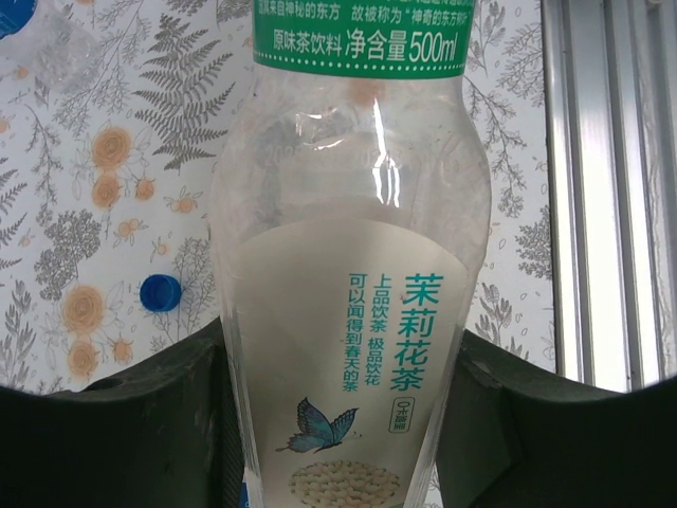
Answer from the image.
The blue cap at (161,290) — how wide is it in reality, in m?
=> 0.033 metres
Which of these two is further from the camera: the bottle at (351,196), the blue cap at (161,290)?
=> the blue cap
Estimate how far the blue cap at (161,290) lies from the bottle at (351,196) in the physical scene. In m, please.
=> 0.311 metres
